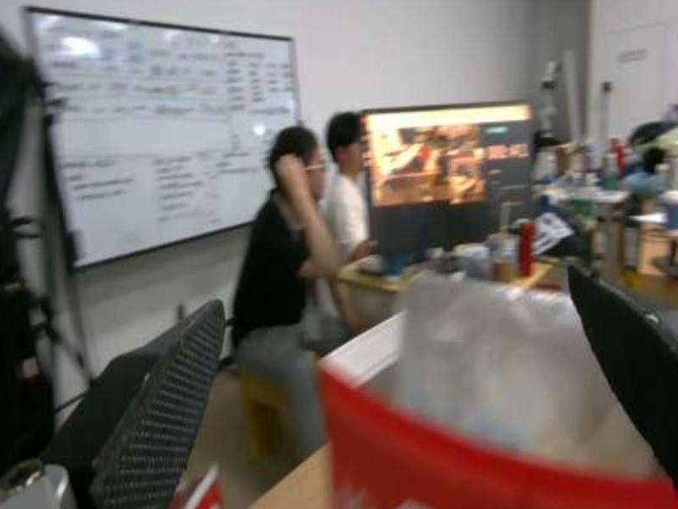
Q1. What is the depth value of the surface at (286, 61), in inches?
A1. About 126.3in from the camera.

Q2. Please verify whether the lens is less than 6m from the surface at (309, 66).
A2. Yep.

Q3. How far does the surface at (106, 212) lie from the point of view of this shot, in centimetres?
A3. Roughly 225.6cm.

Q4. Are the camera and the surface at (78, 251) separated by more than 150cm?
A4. Yep.

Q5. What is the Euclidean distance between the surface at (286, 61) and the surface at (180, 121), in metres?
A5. Roughly 0.991m.

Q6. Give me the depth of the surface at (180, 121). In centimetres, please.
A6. The camera is 256.7cm from the surface at (180, 121).

